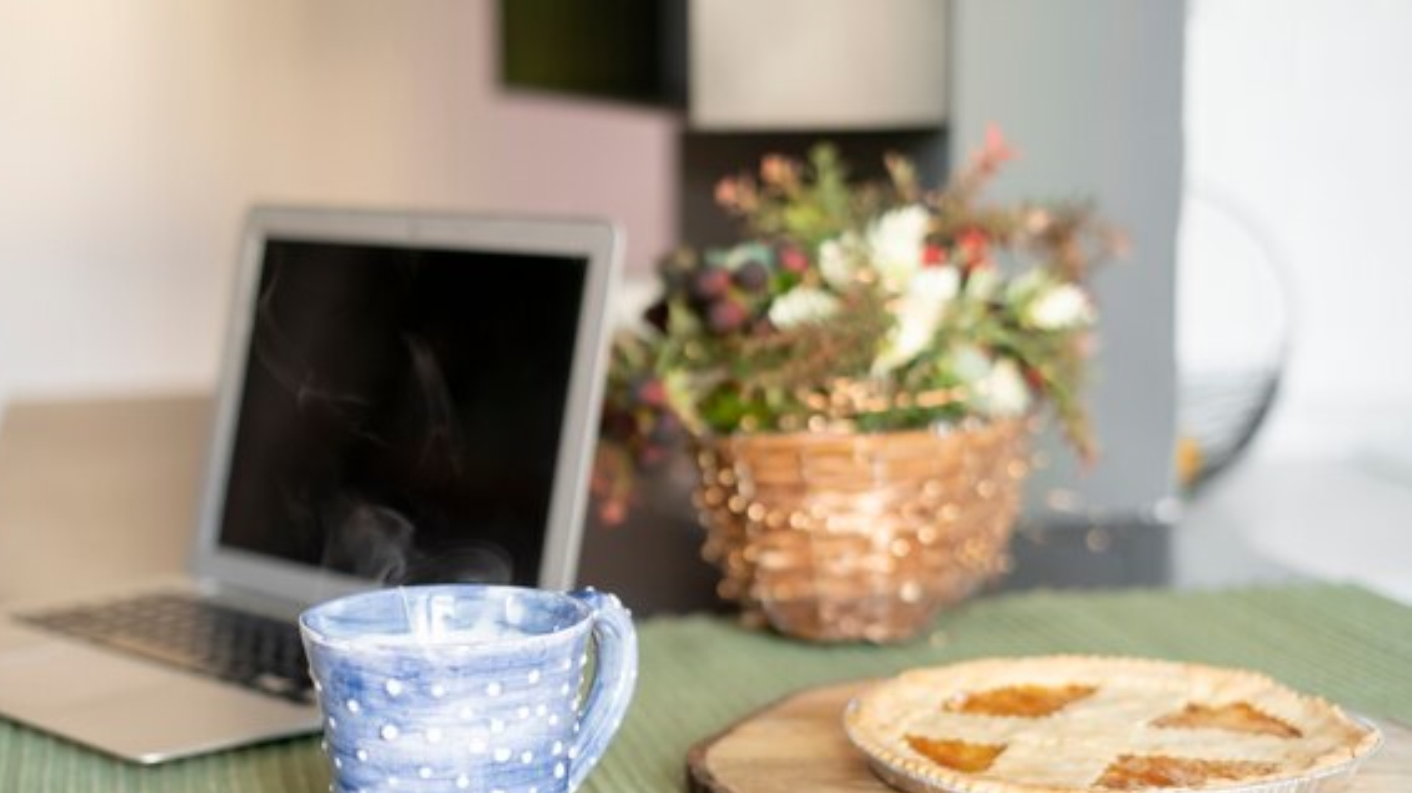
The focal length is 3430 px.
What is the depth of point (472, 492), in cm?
177.7
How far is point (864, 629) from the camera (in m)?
1.82
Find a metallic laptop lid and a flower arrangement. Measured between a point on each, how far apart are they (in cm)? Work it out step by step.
Metallic laptop lid: at (407, 402), depth ≈ 185.4 cm
Flower arrangement: at (856, 315), depth ≈ 180.2 cm
Offset in the image plane ≈ 24.3 cm
Depth offset = 185.4 - 180.2 = 5.2 cm
Total distance = √(offset in the image plane² + depth offset²) = √(24.3² + 5.2²) = 24.9 cm
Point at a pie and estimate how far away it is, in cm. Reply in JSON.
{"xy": [1098, 731], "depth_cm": 152.2}
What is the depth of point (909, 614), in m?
1.83
